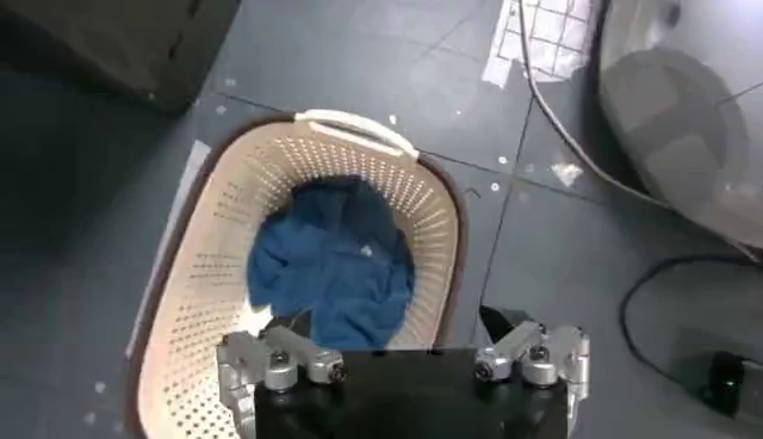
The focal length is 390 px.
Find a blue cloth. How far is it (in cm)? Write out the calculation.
Position in the image: (329, 258)
Edge pixels: (267, 218), (406, 302)
Span in pixels = sqrt((406 - 267)^2 + (302 - 218)^2) = 162 px
True span ≈ 19.3 cm
Depth = focal length * true span / span in pixels = 390 * 19.3 / 162 = 46.5 cm
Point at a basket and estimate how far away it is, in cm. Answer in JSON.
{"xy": [290, 149], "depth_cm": 39.6}
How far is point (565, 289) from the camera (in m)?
0.469
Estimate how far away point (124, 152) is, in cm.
48.1
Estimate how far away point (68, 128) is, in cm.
48.3
